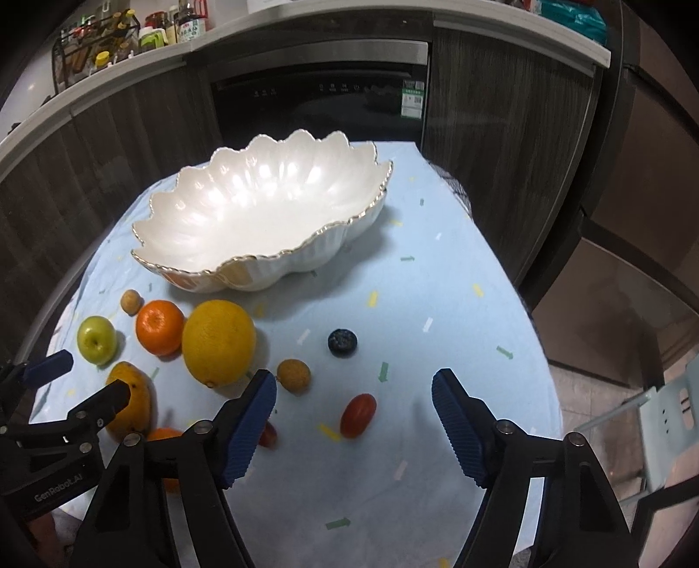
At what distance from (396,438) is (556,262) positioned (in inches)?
21.00

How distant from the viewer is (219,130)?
61.7cm

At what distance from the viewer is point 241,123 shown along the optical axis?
579mm

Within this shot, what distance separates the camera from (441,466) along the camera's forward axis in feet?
0.452

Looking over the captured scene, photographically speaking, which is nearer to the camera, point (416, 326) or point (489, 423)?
point (489, 423)

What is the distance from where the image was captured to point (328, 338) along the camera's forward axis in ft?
0.635

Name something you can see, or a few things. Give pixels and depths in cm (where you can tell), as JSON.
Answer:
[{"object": "black oven", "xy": [319, 101], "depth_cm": 47.8}, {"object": "pale chair", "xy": [669, 420]}, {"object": "blueberry", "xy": [342, 342], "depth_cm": 18.8}, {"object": "empty white scalloped bowl", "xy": [262, 219], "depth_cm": 29.6}, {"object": "longan", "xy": [294, 375], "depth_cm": 16.6}, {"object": "red cherry tomato", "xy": [358, 415], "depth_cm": 15.2}]

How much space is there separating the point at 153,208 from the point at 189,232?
58 mm

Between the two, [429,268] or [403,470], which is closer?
[403,470]

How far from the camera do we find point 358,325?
0.207 metres

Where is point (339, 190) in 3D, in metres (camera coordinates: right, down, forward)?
(-0.017, -0.133, 0.307)

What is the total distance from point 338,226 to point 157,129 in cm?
69.7

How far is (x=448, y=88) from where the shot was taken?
0.365 meters

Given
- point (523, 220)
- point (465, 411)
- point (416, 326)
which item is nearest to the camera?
point (465, 411)

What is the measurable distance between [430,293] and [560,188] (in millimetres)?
469

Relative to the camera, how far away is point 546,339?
58.3cm

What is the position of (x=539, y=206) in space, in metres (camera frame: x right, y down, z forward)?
(0.407, -0.206, 0.460)

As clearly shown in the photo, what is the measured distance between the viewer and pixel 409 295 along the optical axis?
0.223 metres
